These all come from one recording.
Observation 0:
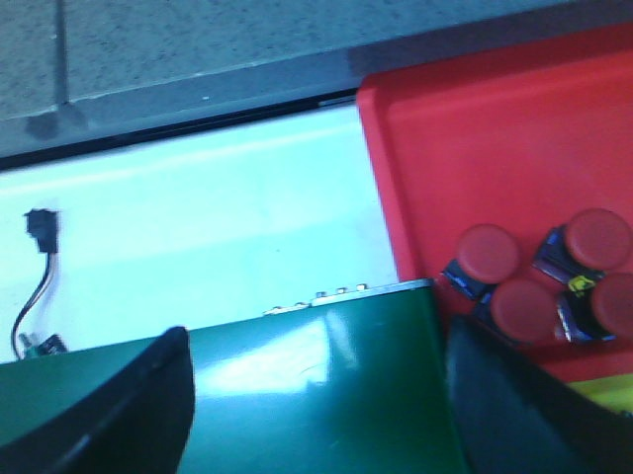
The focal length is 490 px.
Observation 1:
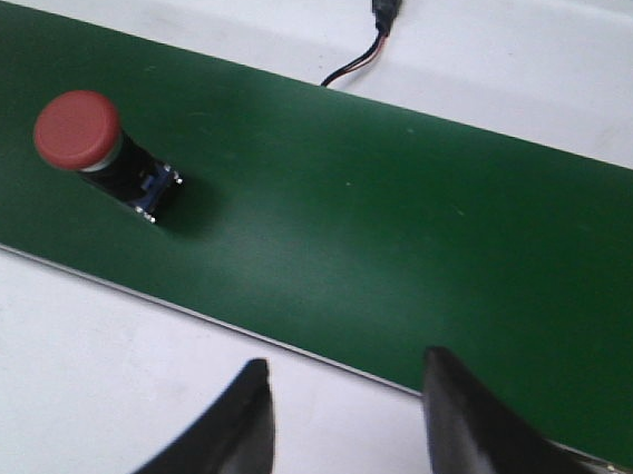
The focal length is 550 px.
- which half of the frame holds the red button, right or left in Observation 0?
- Right.
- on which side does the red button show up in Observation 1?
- Left.
